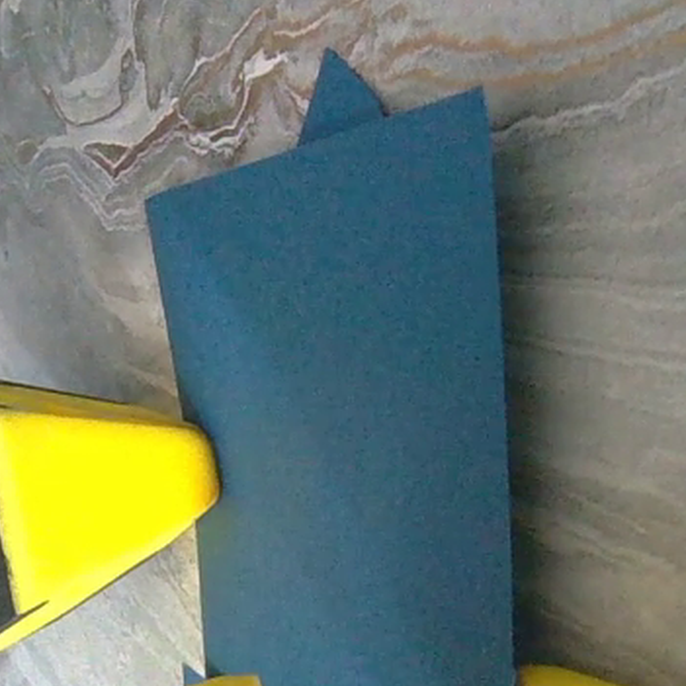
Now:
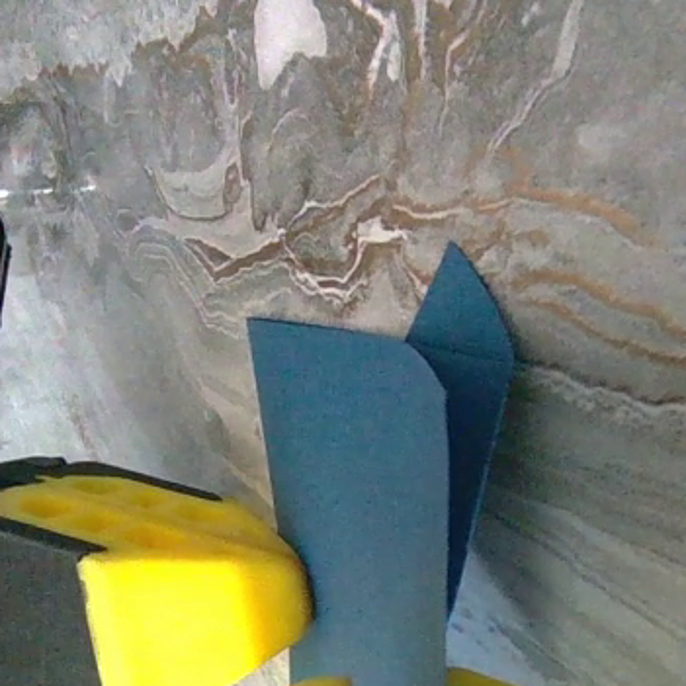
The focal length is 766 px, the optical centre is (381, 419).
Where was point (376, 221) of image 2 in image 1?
[259, 55]
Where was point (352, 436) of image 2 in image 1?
[245, 267]
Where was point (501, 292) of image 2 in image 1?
[371, 77]
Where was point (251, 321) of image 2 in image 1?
[149, 202]
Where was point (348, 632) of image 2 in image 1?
[251, 481]
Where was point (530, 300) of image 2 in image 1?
[395, 75]
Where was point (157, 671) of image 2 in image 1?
[58, 528]
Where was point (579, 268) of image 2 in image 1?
[433, 27]
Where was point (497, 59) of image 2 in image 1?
out of view
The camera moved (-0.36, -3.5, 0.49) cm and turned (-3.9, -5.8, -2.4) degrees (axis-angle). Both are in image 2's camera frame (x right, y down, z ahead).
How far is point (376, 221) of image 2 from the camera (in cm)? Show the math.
In image 1: (259, 55)
Lens distortion: small
Without the rotation = (259, 55) rotated by (3.9, 5.8, 2.4) degrees = (351, -10)
Parallax in y = -10 - 221 = -231 px
Pixels from centre = -10 - 419 = -429 px
Depth = (focal length * move down - pixels from centre * move ahead) / parallax = (766 * (-3.5) - (-429) * 0.49) / (-231) = (-2681 - (-210.21)) / (-231) = -2470.79 / (-231) = 10.7 cm
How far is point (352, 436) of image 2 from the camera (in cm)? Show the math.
In image 1: (245, 267)
Lens distortion: small
Without the rotation = (245, 267) rotated by (3.9, 5.8, 2.4) degrees = (330, 210)
Parallax in y = 210 - 436 = -226 px
Pixels from centre = 210 - 419 = -209 px
Depth = (focal length * move down - pixels from centre * move ahead) / parallax = (766 * (-3.5) - (-209) * 0.49) / (-226) = (-2681 - (-102.41)) / (-226) = -2578.59 / (-226) = 11.4 cm
